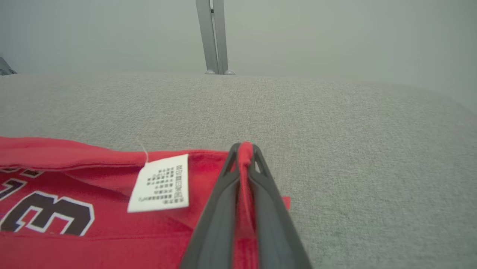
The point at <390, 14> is 6 cm above the table.
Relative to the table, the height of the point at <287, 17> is 4 cm.
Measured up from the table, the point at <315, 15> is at 5 cm.
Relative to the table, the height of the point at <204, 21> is 2 cm.
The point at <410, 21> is 5 cm above the table.
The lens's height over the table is 14 cm.
